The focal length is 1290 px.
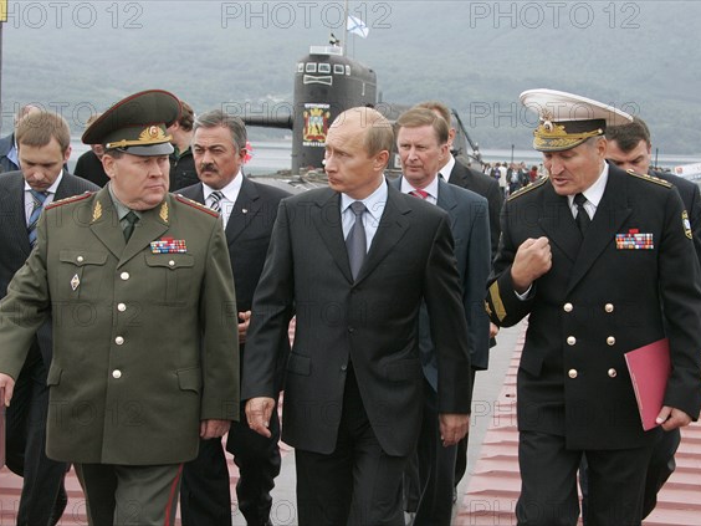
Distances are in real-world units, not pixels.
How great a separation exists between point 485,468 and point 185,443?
3.31 m

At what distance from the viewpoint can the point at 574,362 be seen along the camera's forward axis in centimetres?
496

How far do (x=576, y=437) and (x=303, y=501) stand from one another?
3.57 ft

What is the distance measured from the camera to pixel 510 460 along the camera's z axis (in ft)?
26.3

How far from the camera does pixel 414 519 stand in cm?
627

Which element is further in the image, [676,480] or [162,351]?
[676,480]

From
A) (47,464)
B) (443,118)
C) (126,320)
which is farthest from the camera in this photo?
(443,118)

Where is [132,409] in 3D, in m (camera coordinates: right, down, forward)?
(-0.81, 0.55, 4.82)

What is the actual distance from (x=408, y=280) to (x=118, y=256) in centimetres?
113

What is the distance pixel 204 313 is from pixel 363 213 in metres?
0.76

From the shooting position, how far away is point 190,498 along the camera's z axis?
5.81 m

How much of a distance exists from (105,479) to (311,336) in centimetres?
97

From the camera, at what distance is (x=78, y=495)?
6917 millimetres

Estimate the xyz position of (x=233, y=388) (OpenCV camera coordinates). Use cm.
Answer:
(-45, 48, 495)

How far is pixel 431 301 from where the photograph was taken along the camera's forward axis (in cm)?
513

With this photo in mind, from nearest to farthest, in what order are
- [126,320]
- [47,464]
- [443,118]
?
[126,320], [47,464], [443,118]

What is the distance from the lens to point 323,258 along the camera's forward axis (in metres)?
5.10

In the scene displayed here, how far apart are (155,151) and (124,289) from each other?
0.55 metres

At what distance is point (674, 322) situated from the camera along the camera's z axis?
16.2ft

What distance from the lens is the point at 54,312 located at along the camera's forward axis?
491cm

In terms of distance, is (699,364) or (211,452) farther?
(211,452)

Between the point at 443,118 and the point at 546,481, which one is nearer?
the point at 546,481

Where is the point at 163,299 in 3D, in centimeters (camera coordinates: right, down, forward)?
(-71, 14, 487)
